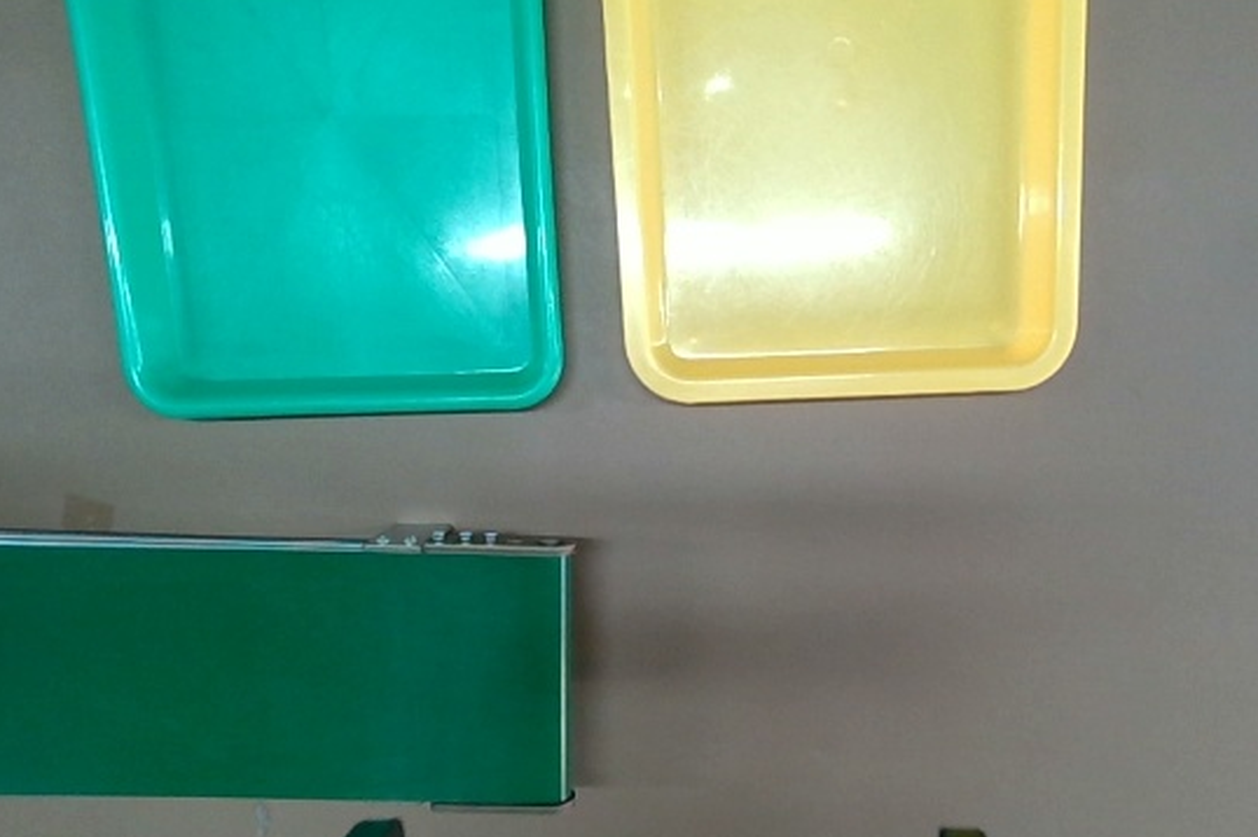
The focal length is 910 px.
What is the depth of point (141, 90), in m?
0.509
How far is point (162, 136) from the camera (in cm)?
51.6
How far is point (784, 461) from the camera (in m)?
0.562
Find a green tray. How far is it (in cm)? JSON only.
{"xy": [321, 153], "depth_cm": 52.0}
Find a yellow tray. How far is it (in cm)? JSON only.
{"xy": [852, 129], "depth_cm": 52.8}
